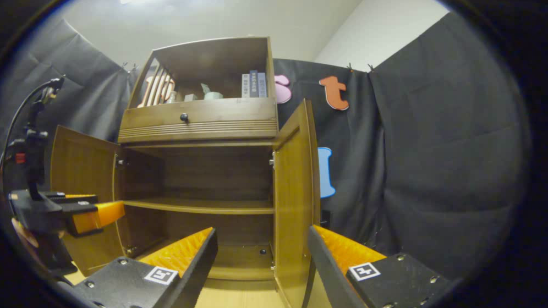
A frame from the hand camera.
Along the camera's viewing axis, the point at (x=318, y=224) is 21.3 cm out.
The point at (x=173, y=228) and the point at (x=244, y=37) are 116.2 cm apart.
The vector from the point at (x=266, y=260) to the point at (x=318, y=224) has a length of 59.7 cm.
The point at (x=266, y=260) has a depth from the camera of 63.2 cm.
